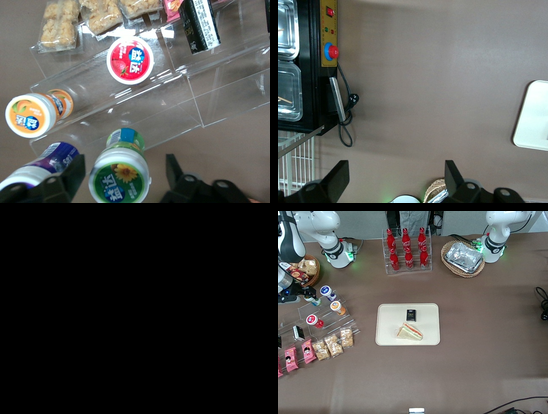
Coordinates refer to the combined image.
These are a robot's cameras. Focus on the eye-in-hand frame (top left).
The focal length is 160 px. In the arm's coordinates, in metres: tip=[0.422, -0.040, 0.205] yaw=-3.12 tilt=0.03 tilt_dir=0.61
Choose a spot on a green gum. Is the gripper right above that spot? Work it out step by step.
Green gum: pixel (120, 180)
Spot straight below the gripper: (126, 157)
Error right in the image ≈ -0.004 m
Error up in the image ≈ -0.014 m
Image right, in the arm's axes = (cos(yaw), sin(yaw)) = (cos(-3.12), sin(-3.12)) = (-1.000, -0.022)
Image up, in the arm's axes = (-sin(yaw), cos(yaw)) = (0.022, -1.000)
Move = error right × image right + error up × image up = -0.004 × (-1.000, -0.022) + (-0.014) × (0.022, -1.000) = (0.004, 0.014) m
Goal = tip + move = (0.422, -0.040) + (0.004, 0.014) = (0.426, -0.026) m
Length of the move = √(0.004² + 0.014²) = 0.015 m
Lined up (within 0.02 m)? 0.015 < 0.02, so yes
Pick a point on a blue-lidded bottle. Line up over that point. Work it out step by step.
Blue-lidded bottle: pixel (37, 169)
Spot straight below the gripper: (126, 157)
Error right in the image ≈ -0.085 m
Error up in the image ≈ -0.010 m
Image right, in the arm's axes = (cos(yaw), sin(yaw)) = (cos(-3.12), sin(-3.12)) = (-1.000, -0.022)
Image up, in the arm's axes = (-sin(yaw), cos(yaw)) = (0.022, -1.000)
Move = error right × image right + error up × image up = -0.085 × (-1.000, -0.022) + (-0.010) × (0.022, -1.000) = (0.085, 0.012) m
Goal = tip + move = (0.422, -0.040) + (0.085, 0.012) = (0.507, -0.028) m
Length of the move = √(0.085² + 0.012²) = 0.086 m
Lined up to begin with (within 0.02 m)? 0.086 ≥ 0.02, so no
